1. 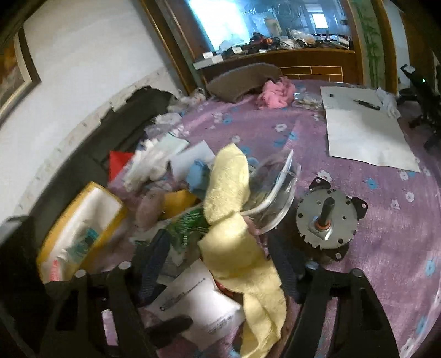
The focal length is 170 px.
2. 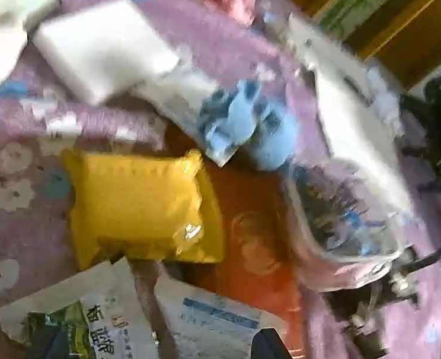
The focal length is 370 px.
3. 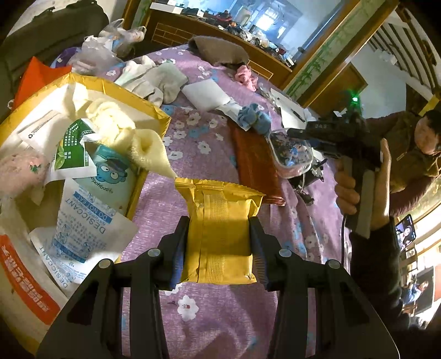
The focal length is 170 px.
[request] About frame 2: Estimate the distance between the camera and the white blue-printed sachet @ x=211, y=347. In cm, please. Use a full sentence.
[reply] Looking through the camera, the white blue-printed sachet @ x=211, y=347 is about 13.8cm away.
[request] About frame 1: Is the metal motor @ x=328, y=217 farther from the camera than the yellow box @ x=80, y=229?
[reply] No
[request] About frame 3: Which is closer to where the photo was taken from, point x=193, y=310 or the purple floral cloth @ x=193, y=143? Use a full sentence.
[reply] In the comparison between point x=193, y=310 and the purple floral cloth @ x=193, y=143, the closer to the camera is point x=193, y=310.
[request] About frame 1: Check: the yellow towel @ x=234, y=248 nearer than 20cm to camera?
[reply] Yes
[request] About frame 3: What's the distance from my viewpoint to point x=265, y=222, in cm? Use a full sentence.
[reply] The depth of point x=265, y=222 is 22.7cm.
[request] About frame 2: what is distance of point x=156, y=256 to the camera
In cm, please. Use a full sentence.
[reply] The camera is separated from point x=156, y=256 by 16.3cm.
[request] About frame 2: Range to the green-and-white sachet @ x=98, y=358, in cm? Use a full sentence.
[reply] The camera sees the green-and-white sachet @ x=98, y=358 at a depth of 11.7cm.
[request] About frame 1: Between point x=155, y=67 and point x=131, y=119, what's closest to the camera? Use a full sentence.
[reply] Out of point x=155, y=67 and point x=131, y=119, closest to the camera is point x=131, y=119.
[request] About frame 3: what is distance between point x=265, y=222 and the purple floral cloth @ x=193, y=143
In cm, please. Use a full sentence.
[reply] The Euclidean distance from point x=265, y=222 to the purple floral cloth @ x=193, y=143 measures 15.2cm.
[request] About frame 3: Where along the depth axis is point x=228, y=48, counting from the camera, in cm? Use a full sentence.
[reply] From the look of it, point x=228, y=48 is 45.2cm from the camera.
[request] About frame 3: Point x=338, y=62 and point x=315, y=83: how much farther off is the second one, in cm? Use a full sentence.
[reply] The difference in camera distance, point x=315, y=83 minus point x=338, y=62, is 23.5cm.
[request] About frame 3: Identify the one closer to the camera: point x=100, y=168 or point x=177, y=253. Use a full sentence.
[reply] Comparing point x=100, y=168 and point x=177, y=253, the smaller distance from the camera belongs to point x=177, y=253.
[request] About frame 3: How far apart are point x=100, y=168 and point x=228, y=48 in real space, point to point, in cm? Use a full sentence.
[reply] The vector from point x=100, y=168 to point x=228, y=48 has a length of 56.9cm.
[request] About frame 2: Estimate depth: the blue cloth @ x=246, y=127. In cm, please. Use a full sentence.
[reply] Measured from the camera, the blue cloth @ x=246, y=127 is 20.6cm away.
